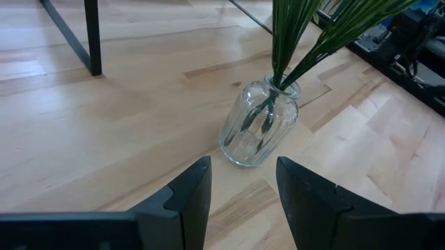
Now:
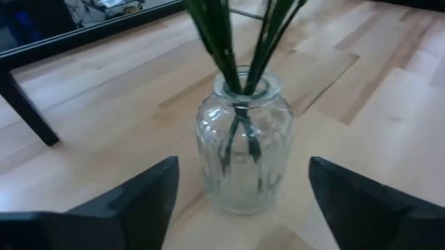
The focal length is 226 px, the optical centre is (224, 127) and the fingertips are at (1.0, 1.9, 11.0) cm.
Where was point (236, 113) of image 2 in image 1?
[269, 96]
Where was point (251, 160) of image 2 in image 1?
[261, 130]
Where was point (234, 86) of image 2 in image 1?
[276, 82]
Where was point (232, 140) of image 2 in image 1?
[259, 112]
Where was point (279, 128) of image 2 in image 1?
[288, 118]
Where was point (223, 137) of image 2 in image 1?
[254, 107]
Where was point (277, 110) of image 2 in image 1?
[291, 107]
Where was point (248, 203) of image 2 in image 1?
[245, 159]
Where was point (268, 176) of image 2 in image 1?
[266, 144]
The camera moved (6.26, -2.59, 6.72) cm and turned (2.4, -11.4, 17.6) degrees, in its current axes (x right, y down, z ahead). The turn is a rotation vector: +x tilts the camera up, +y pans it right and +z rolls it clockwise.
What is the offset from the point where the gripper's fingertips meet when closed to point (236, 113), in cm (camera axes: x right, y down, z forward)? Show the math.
In image 1: (269, 96)
Lens distortion: small
With the camera's turn undone = (269, 96) rotated by (-2.4, 11.4, -17.6) degrees = (306, 84)
Shift in x = 306 - 236 = 70 px
Pixels from centre = 306 - 224 = 82 px
Depth = (focal length * move right - pixels from centre * move ahead) / shift = (226 * 6.26 - 82 * 6.72) / 70 = (1414.76 - 551.04) / 70 = 863.72 / 70 = 12.3 cm
Right of the camera = (x - centre x) * depth / focal length = (236 - 224) * 12.3 / 226 = 0.7 cm
Down from the camera = (y - centre y) * depth / focal length = (113 - 127) * 12.3 / 226 = -0.8 cm
Offset = (right, down, depth) - fingertips = (0.7, -0.8, 12.3) - (1.0, 1.9, 11.0) = (-0.3, -2.7, 1.3) cm
Between the fingers? no
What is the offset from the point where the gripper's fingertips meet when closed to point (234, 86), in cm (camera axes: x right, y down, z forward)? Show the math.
In image 1: (276, 82)
Lens distortion: small
With the camera's turn undone = (276, 82) rotated by (-2.4, 11.4, -17.6) degrees = (309, 68)
Shift in x = 309 - 234 = 75 px
Pixels from centre = 309 - 224 = 85 px
Depth = (focal length * move right - pixels from centre * move ahead) / shift = (226 * 6.26 - 85 * 6.72) / 75 = (1414.76 - 571.2) / 75 = 843.56 / 75 = 11.2 cm
Right of the camera = (x - centre x) * depth / focal length = (234 - 224) * 11.2 / 226 = 0.5 cm
Down from the camera = (y - centre y) * depth / focal length = (86 - 127) * 11.2 / 226 = -2.0 cm
Offset = (right, down, depth) - fingertips = (0.5, -2.0, 11.2) - (1.0, 1.9, 11.0) = (-0.5, -3.9, 0.2) cm
Between the fingers? no
